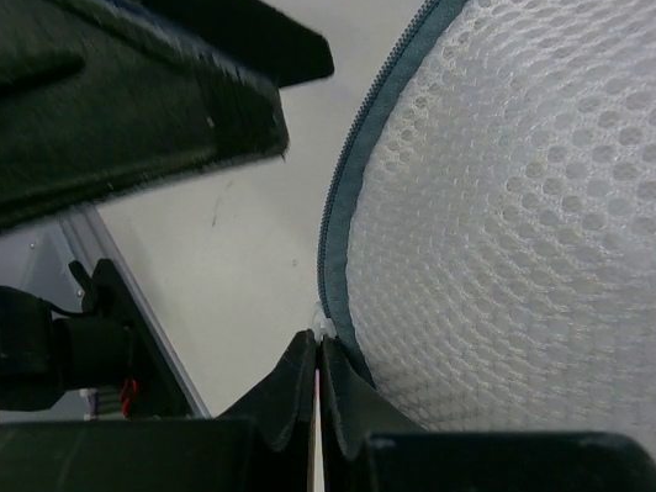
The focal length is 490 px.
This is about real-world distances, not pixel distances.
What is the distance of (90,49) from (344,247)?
72 millimetres

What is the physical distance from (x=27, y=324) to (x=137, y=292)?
0.372ft

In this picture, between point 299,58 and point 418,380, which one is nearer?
point 418,380

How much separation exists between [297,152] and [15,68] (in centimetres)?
25.1

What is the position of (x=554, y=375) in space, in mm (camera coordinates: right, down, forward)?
(44, 25, 93)

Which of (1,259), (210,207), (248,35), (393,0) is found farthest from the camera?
(1,259)

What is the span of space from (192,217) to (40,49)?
13.10 inches

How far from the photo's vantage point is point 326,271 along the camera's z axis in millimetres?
130

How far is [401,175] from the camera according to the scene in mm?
116

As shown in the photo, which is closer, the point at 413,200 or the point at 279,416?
the point at 279,416

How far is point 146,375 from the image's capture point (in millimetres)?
417

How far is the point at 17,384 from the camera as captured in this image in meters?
0.34

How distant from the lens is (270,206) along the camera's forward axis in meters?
0.34

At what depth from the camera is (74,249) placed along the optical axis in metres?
0.55

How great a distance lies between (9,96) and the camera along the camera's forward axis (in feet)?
0.28

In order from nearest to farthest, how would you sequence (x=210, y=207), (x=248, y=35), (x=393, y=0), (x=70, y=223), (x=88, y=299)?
(x=248, y=35) → (x=393, y=0) → (x=210, y=207) → (x=88, y=299) → (x=70, y=223)

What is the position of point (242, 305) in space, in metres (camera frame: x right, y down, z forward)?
(-0.064, 0.044, 0.358)

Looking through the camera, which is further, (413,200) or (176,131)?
(413,200)

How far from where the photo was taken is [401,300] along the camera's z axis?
116 millimetres

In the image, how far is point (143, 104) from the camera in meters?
0.09

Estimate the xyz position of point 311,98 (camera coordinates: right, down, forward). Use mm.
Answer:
(-11, -98, 326)

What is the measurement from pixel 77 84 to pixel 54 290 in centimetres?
61.4

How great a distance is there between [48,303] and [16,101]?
35.5 centimetres
